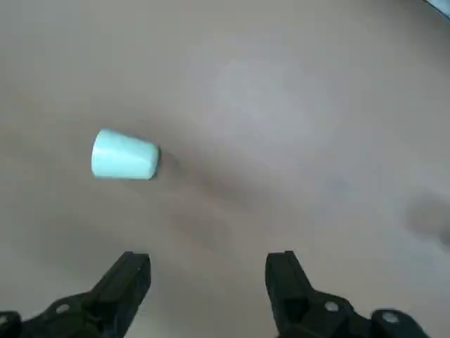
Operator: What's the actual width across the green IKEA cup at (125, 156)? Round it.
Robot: 3 inches
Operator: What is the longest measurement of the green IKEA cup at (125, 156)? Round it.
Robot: 4 inches
